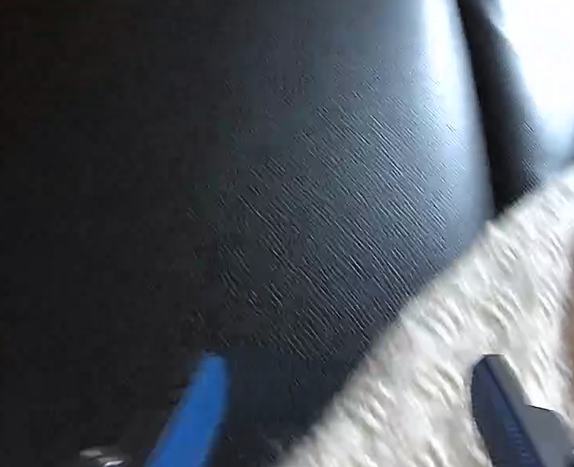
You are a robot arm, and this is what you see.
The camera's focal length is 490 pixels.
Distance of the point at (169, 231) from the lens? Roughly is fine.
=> Approx. 8 inches
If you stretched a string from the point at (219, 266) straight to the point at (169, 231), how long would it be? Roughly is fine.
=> Approx. 1 inch
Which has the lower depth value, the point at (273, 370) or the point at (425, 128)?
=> The point at (273, 370)
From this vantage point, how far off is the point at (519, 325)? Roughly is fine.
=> Approx. 7 inches
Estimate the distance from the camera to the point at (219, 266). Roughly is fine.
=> Approx. 7 inches
